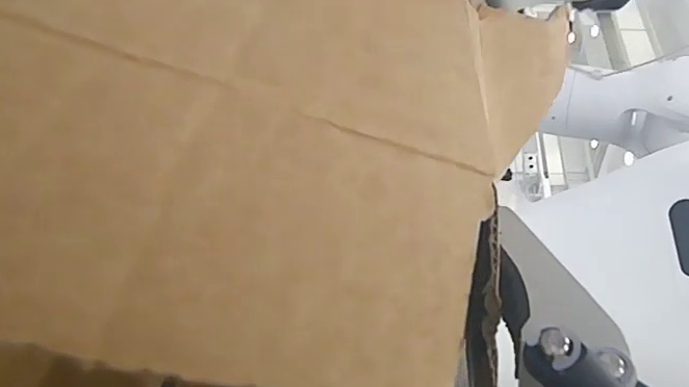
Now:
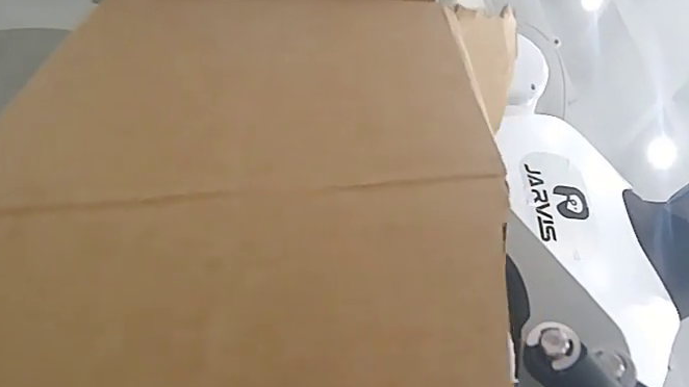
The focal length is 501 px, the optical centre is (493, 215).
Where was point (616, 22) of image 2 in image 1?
out of view
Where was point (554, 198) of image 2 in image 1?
out of view
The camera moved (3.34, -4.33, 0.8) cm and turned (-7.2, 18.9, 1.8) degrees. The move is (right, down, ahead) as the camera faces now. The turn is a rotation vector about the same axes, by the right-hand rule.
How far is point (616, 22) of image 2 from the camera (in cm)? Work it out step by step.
Match in image 1: out of view, so can't triangulate
Depth ≈ 497.2 cm
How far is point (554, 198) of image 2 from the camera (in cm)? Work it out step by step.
Match in image 1: out of view, so can't triangulate
Depth ≈ 40.2 cm
